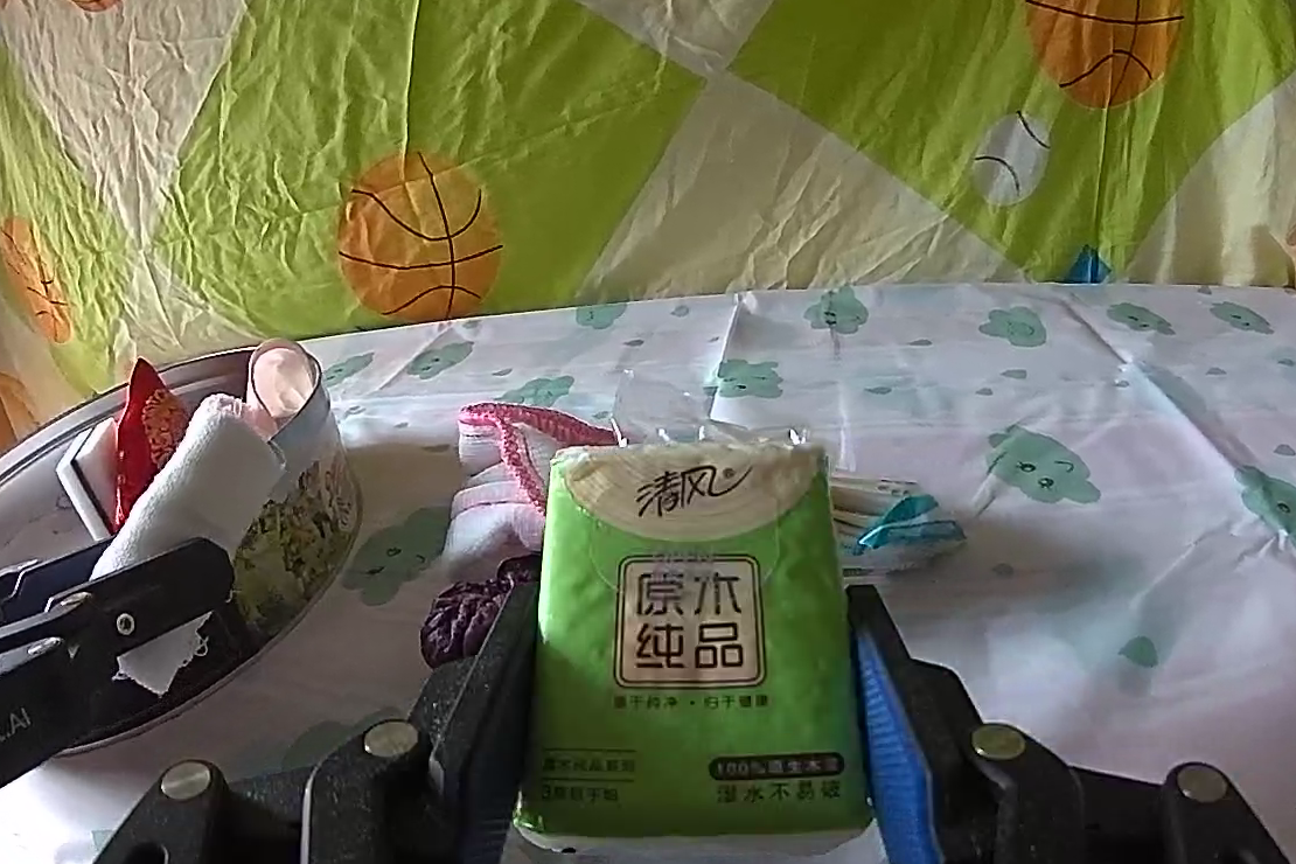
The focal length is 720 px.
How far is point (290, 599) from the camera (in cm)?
24.2
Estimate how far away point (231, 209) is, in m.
0.522
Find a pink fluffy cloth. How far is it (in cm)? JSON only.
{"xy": [508, 441], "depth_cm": 24.1}
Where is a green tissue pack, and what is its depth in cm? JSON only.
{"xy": [696, 684], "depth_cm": 9.8}
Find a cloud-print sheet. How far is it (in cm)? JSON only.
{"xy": [1248, 542], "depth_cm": 20.6}
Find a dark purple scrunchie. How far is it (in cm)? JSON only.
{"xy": [462, 615], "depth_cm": 19.9}
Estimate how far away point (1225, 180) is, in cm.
42.3
